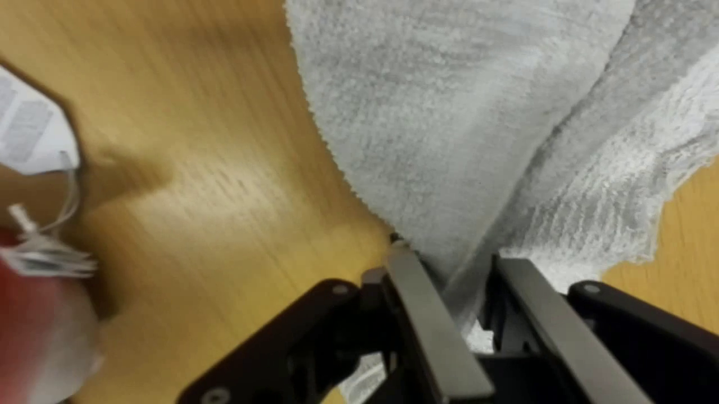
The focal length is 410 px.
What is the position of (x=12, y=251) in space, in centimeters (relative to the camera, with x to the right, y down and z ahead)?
(-10.5, 1.4, 12.4)

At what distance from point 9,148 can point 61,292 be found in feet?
0.184

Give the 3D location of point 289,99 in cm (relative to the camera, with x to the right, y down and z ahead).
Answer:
(-2.7, -3.9, 15.2)

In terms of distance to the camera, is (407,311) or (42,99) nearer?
(407,311)

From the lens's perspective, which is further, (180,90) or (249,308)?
(249,308)

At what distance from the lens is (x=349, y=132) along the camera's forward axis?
14.0cm

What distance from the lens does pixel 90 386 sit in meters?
0.201

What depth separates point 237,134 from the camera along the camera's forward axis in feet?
0.512

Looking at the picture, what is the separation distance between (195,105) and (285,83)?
34 millimetres

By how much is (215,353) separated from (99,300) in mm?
57

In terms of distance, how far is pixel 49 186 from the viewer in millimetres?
157

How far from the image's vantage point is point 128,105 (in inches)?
5.84

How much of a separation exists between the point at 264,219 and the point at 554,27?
0.125m

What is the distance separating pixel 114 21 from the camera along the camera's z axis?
0.449 feet

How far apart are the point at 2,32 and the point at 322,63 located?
10.6cm

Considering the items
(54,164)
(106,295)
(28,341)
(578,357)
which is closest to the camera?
(578,357)

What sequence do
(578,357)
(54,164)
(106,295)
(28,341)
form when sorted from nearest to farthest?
(578,357) → (28,341) → (54,164) → (106,295)

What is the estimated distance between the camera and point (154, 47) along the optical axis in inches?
5.56

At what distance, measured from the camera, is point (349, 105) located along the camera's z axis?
5.39 inches

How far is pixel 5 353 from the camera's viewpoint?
4.81 inches

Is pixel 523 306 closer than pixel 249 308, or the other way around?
pixel 523 306

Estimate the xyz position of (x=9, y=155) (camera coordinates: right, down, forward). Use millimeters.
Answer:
(-127, -18, 149)
